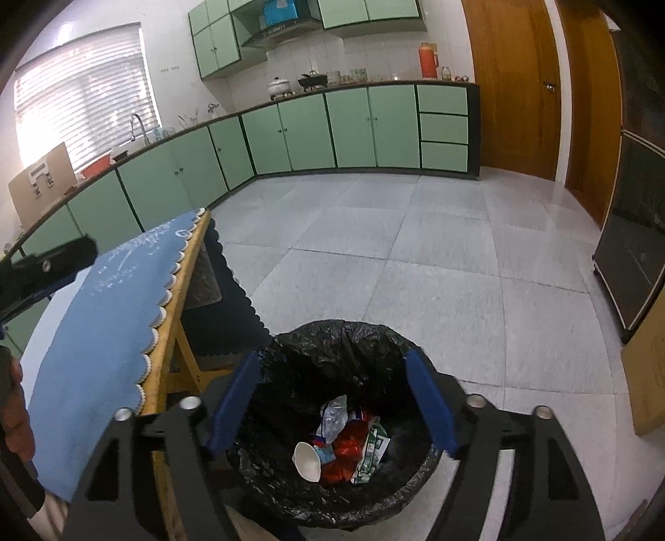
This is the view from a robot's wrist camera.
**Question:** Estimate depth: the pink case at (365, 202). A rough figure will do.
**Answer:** I don't see a pink case.

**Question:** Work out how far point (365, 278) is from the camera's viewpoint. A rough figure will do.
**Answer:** 102 centimetres

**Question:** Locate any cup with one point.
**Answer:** (306, 460)

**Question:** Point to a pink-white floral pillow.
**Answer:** The camera can't see the pink-white floral pillow from here.

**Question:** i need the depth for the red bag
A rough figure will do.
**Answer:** 43 centimetres

